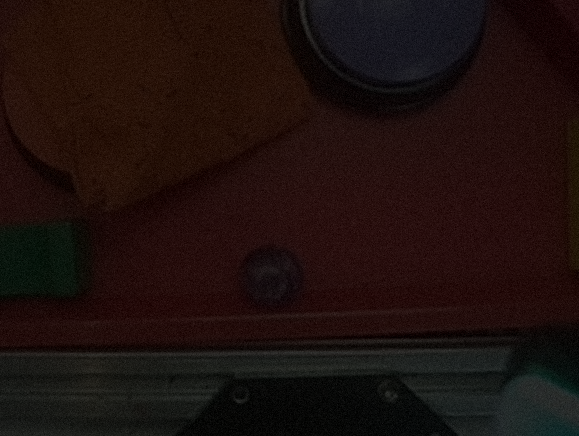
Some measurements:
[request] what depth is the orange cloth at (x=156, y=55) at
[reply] 23.6 cm
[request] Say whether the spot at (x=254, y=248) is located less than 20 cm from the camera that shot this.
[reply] no
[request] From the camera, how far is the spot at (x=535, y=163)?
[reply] 29.9 cm
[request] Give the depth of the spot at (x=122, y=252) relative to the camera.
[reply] 28.8 cm
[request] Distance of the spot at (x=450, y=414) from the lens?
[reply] 28.3 cm
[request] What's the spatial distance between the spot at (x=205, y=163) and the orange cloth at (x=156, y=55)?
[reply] 4.6 cm
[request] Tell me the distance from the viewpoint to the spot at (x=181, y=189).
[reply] 28.9 cm
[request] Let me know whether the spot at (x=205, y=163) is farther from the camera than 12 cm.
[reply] yes
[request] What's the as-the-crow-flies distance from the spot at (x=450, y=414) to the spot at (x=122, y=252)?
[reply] 15.5 cm
